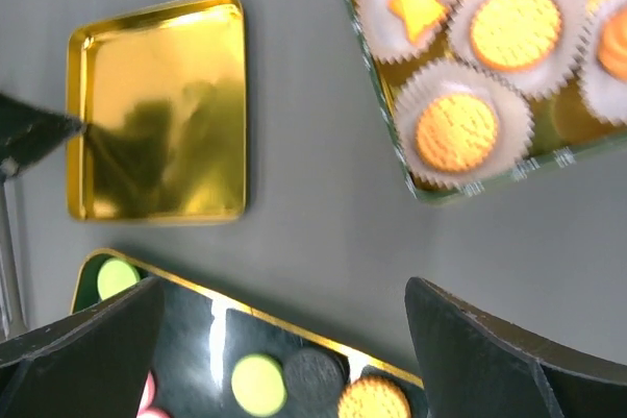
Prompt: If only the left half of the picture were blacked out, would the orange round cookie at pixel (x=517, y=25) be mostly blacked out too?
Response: No.

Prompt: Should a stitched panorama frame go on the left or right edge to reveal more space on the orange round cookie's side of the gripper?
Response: Right.

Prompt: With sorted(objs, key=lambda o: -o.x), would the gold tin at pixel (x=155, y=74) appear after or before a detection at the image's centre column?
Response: After.

